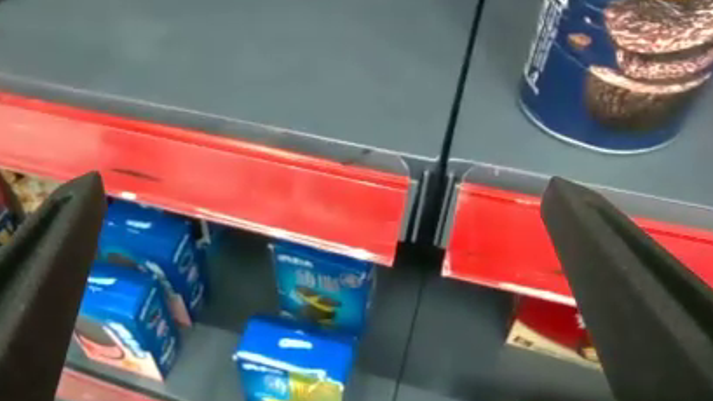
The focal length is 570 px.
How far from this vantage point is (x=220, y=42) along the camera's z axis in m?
0.29

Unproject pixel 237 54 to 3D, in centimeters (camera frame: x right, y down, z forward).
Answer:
(-6.1, -7.4, 28.7)

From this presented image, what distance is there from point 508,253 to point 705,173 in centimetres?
7.9

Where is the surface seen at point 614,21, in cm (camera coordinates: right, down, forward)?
(8.6, -6.1, 20.5)

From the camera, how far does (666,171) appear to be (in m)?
0.23

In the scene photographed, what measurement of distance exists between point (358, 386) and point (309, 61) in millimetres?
392

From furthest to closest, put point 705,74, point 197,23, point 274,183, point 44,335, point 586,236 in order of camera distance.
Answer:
point 197,23
point 274,183
point 705,74
point 586,236
point 44,335

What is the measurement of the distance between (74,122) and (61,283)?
19.9 cm

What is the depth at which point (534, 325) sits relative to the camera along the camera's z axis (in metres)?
0.59

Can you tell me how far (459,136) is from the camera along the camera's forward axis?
0.25 meters

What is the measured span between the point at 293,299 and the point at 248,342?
4.33 inches

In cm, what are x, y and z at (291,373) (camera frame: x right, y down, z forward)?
(-5.5, 14.5, 47.1)

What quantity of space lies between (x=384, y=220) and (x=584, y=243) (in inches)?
5.48

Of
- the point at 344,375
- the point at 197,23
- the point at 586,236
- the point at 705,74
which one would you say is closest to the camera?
the point at 586,236

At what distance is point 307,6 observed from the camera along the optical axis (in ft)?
1.04

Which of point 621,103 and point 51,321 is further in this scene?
point 621,103

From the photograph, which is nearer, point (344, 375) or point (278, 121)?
point (278, 121)

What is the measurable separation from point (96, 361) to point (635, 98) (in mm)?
550

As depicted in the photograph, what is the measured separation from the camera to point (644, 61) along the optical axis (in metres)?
0.21

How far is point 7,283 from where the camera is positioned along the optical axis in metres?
0.08

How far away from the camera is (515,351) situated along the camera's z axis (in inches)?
23.93

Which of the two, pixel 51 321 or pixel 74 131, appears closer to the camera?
pixel 51 321

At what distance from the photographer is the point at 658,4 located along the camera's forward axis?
195mm
